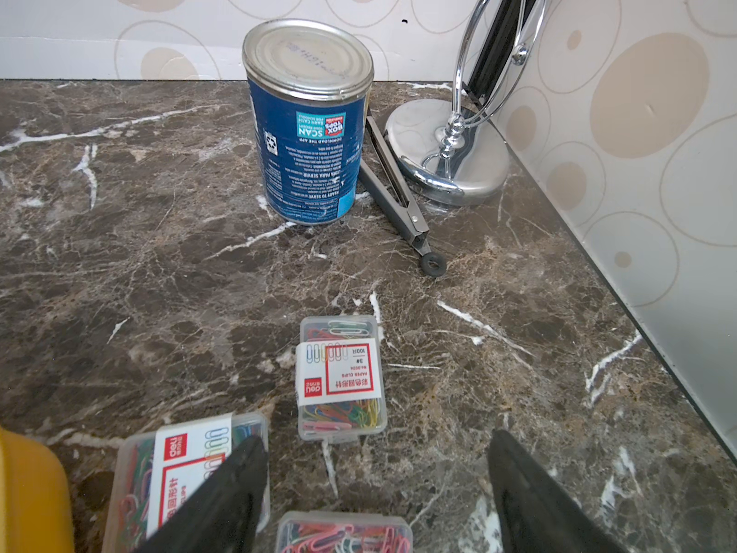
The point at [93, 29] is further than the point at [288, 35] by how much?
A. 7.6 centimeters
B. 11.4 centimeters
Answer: B. 11.4 centimeters
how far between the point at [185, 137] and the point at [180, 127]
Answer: 1.5 centimeters
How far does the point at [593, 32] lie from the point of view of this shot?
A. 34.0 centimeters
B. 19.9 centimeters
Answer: A. 34.0 centimeters
